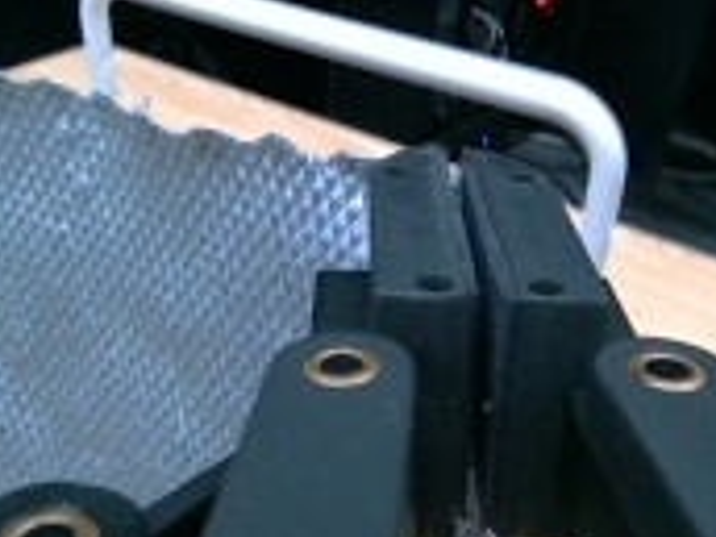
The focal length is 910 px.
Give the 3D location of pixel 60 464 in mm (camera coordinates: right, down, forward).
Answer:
(-46, 30, 145)

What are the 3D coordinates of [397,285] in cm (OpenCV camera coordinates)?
(0.4, 0.1, 8.2)

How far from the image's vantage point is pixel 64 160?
140 mm

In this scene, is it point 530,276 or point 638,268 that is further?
point 638,268

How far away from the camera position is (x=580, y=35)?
1.955 meters

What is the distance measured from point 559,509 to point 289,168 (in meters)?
0.052

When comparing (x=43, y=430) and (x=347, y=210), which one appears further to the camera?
(x=43, y=430)

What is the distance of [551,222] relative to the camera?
92 millimetres

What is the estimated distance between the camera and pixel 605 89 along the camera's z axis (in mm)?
1813

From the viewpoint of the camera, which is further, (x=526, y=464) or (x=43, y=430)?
(x=43, y=430)

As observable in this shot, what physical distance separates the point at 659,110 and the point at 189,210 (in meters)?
1.576

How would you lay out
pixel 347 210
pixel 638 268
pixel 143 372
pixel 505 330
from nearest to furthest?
pixel 505 330 → pixel 347 210 → pixel 143 372 → pixel 638 268

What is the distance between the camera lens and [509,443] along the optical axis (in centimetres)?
8.1

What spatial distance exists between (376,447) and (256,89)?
5.449ft

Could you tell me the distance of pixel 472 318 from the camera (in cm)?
8.2

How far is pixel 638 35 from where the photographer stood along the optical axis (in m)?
1.652

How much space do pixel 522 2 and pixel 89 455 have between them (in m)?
2.007

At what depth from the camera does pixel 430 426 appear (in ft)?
0.274

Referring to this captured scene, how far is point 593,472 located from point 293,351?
27 mm

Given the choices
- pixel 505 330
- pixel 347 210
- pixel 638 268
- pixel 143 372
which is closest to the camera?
pixel 505 330

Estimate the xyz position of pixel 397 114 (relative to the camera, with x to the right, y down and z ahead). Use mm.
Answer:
(77, -296, 1710)

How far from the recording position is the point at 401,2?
5.258 feet

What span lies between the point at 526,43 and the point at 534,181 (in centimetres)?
199.7
